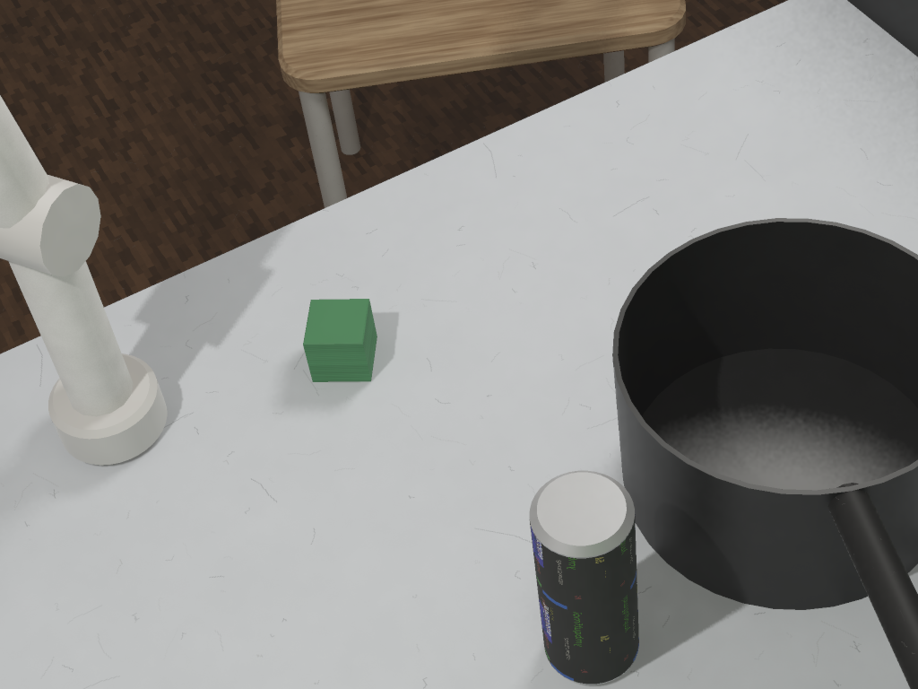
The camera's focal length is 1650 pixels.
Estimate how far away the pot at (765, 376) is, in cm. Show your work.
Physical span: about 22.5 cm
Edge pixels: (765, 220), (765, 606)
Span in pixels = 606 - 220 = 386 px
Depth = focal length * physical span / span in pixels = 1650 * 22.5 / 386 = 96.2 cm
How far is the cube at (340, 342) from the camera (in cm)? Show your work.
Physical span: about 5.3 cm
Edge pixels: (340, 299), (340, 381)
Span in pixels = 381 - 299 = 82 px
Depth = focal length * physical span / span in pixels = 1650 * 5.3 / 82 = 106.6 cm
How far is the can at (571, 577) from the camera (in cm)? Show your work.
Physical span: about 5.2 cm
Edge pixels: (536, 579), (637, 576)
Span in pixels = sqrt((637 - 536)^2 + (579 - 576)^2) = 101 px
Depth = focal length * physical span / span in pixels = 1650 * 5.2 / 101 = 85.0 cm
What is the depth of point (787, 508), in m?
0.853
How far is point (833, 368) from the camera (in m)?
1.036
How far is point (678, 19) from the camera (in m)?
1.746
